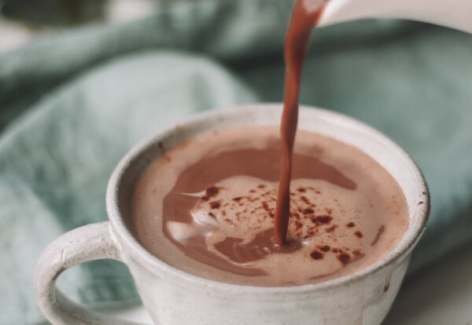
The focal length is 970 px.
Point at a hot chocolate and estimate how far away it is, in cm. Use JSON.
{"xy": [240, 209], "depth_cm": 30.2}
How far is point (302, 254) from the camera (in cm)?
28.4
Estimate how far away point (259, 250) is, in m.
0.287
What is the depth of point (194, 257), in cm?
28.6
